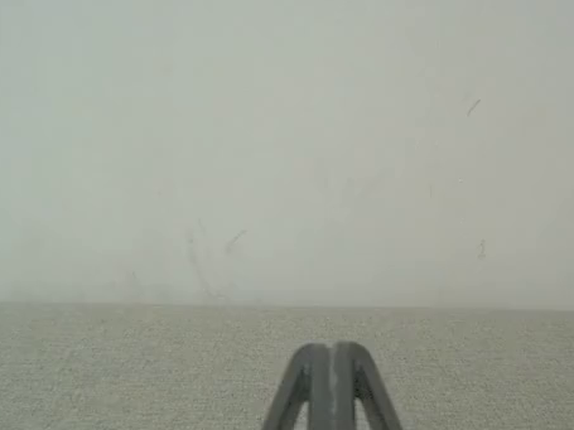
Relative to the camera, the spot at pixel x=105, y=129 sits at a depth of 55.3 centimetres.
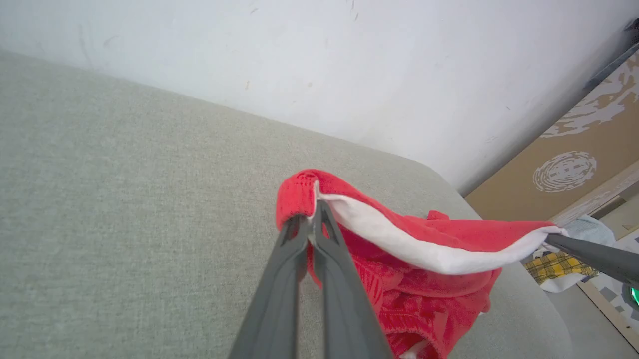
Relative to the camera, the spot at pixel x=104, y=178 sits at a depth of 18.4 centimetres.
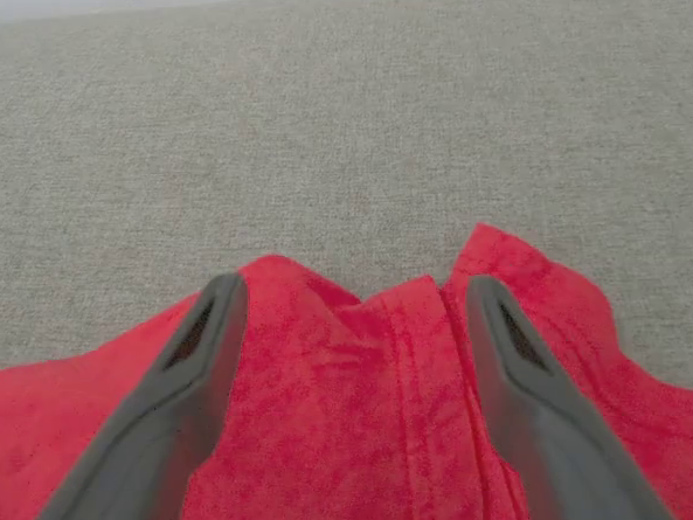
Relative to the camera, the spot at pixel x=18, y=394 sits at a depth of 17.9 centimetres.
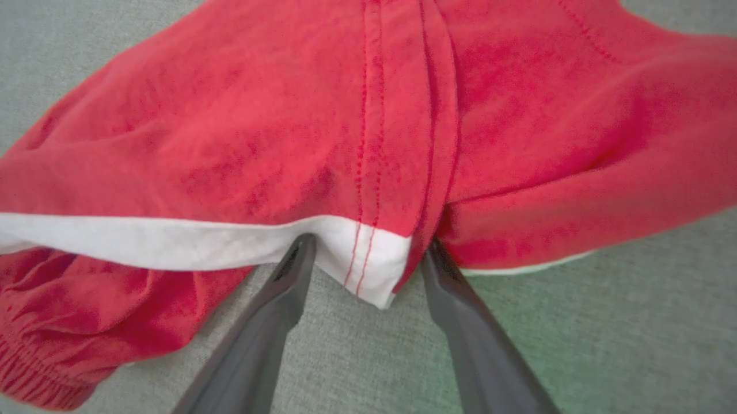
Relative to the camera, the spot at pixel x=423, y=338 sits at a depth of 8.9 centimetres.
